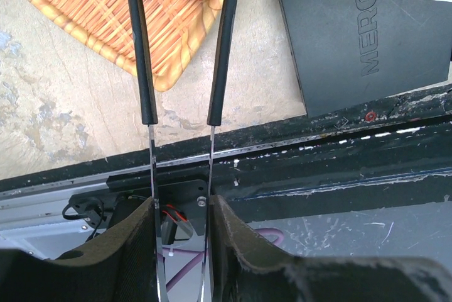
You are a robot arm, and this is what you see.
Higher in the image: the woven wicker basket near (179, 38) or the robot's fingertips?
the woven wicker basket near (179, 38)

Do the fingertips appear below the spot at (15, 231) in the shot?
no

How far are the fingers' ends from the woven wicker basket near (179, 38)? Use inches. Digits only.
4.5

